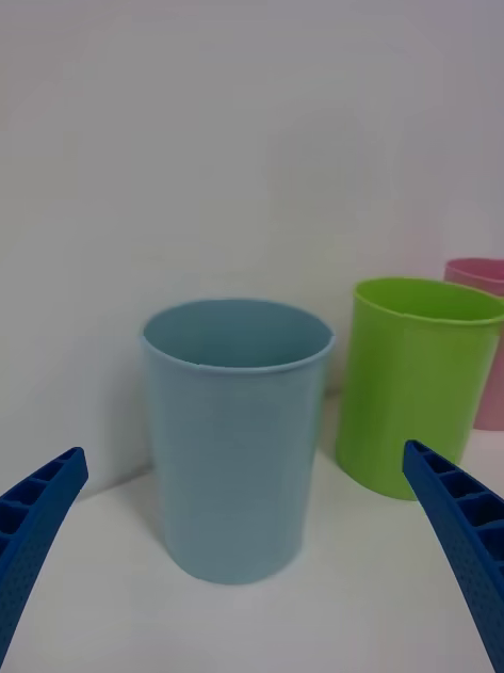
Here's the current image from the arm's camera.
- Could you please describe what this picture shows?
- Three open-topped containers, light blue, lime green and pink, stand on a white surface by a pale wall, with two blue gripper fingers at the lower edges of the view.
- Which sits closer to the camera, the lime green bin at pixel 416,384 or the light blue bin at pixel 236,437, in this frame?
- Of the lime green bin at pixel 416,384 and the light blue bin at pixel 236,437, nearest the camera position is the light blue bin.
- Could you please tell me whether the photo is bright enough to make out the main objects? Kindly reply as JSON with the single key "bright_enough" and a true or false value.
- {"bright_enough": true}
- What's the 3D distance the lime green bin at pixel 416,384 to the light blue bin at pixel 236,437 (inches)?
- The real-world distance between the lime green bin at pixel 416,384 and the light blue bin at pixel 236,437 is approximately 8.5 in.
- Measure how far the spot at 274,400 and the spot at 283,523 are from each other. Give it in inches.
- Taking depth into account, the spot at 274,400 and the spot at 283,523 are 5.3 in apart.
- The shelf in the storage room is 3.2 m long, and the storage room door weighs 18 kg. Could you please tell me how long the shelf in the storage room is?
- The shelf in the storage room is 3.2 m long.
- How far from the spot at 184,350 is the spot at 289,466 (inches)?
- Straight-line distance, the spot at 289,466 to the spot at 184,350: 5.9 in.
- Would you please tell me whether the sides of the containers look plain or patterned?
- The sides of the containers look plain, with no visible pattern.
